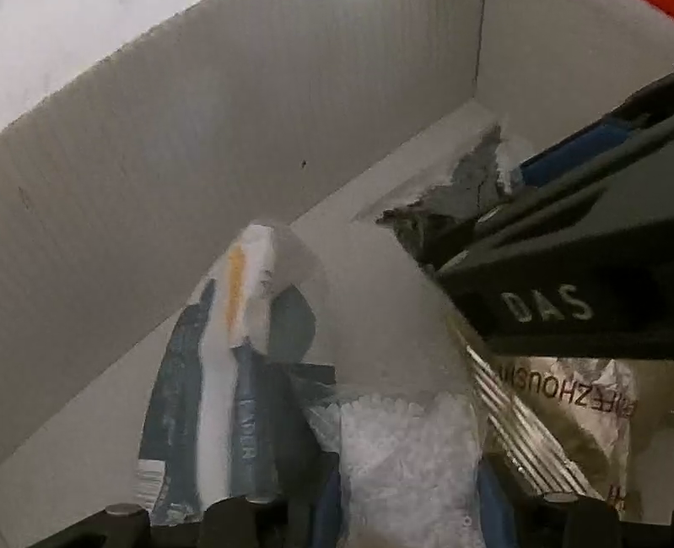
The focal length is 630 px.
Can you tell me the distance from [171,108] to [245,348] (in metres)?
0.08

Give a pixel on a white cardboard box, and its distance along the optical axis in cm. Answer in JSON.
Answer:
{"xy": [96, 194], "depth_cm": 18.1}

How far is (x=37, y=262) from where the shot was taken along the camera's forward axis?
0.18m

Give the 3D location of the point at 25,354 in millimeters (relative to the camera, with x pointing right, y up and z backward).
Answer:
(-105, -25, -194)

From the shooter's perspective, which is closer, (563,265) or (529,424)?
(563,265)

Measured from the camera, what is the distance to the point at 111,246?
0.645ft

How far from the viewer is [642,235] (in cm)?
6.3

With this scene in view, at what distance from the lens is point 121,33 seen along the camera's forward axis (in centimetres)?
34.7

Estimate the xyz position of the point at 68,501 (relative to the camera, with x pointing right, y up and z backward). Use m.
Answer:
(-0.099, -0.080, -0.205)

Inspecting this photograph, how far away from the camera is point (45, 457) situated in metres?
0.21

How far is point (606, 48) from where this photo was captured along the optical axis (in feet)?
0.65

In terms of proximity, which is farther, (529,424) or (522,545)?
(529,424)

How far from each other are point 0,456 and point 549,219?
21.4cm

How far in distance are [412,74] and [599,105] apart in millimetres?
74

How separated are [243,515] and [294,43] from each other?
150 millimetres

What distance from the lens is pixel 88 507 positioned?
203 millimetres

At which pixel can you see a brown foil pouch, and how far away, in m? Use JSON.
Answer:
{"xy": [573, 397], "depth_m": 0.166}

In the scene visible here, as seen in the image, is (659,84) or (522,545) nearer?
(522,545)

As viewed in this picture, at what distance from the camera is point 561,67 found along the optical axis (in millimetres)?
221
